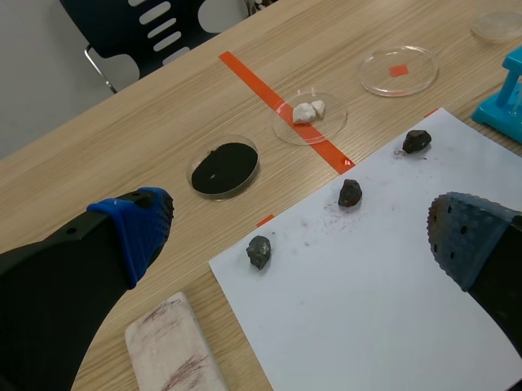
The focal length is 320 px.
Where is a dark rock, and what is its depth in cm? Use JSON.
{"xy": [258, 250], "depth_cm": 29.2}
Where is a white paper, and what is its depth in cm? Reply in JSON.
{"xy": [352, 309], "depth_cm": 26.1}
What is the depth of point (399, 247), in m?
0.279
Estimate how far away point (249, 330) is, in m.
0.272
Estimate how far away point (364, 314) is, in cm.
25.7
